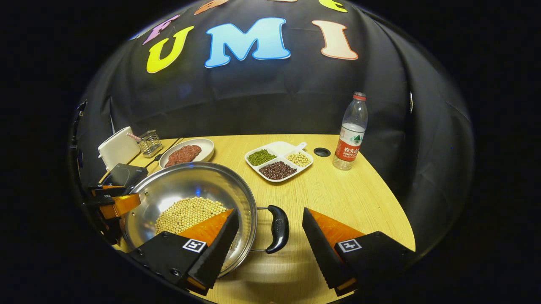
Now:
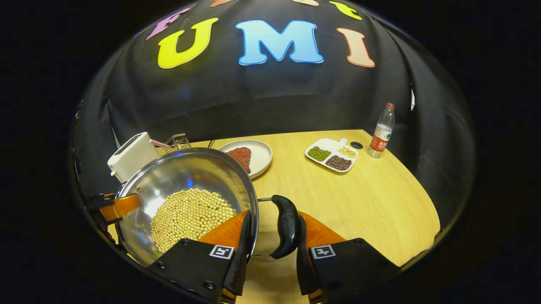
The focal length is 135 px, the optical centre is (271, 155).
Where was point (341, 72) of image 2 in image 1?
[313, 67]
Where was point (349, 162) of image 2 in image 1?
[293, 171]
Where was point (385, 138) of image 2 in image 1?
[353, 142]
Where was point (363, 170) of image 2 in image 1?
[311, 184]
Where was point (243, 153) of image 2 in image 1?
[191, 151]
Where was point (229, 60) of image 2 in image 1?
[198, 63]
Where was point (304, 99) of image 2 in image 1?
[267, 98]
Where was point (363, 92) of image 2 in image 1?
[344, 90]
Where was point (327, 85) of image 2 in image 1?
[295, 82]
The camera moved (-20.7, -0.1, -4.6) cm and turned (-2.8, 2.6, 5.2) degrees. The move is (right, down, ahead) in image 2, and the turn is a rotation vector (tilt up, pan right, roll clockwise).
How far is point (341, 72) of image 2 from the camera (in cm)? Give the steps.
Match in image 1: (313, 67)
Lens distortion: too large to triangulate
Depth ≈ 44.7 cm
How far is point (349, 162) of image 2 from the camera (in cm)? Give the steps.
Match in image 1: (293, 171)
Lens distortion: too large to triangulate
Depth ≈ 38.2 cm
